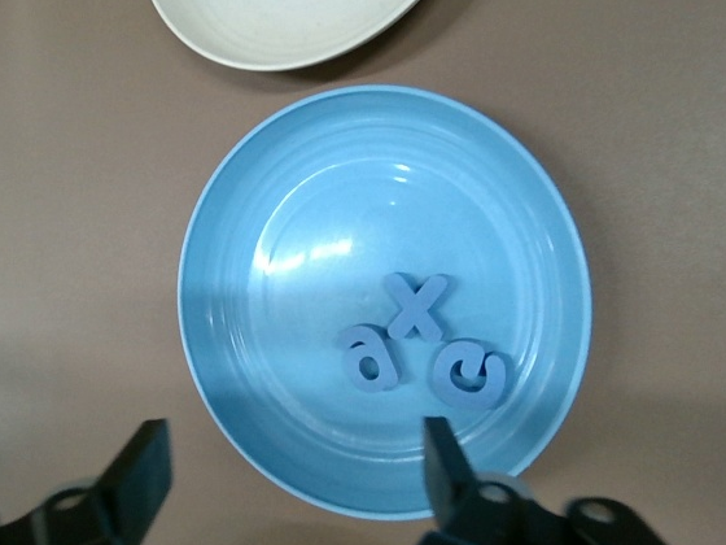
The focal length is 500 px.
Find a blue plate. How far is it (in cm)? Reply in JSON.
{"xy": [237, 326], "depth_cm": 28.0}
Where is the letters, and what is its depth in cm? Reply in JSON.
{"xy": [416, 305], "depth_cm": 23.8}
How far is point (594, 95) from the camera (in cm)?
22.0
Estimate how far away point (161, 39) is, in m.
0.320
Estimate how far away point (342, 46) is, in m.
0.245
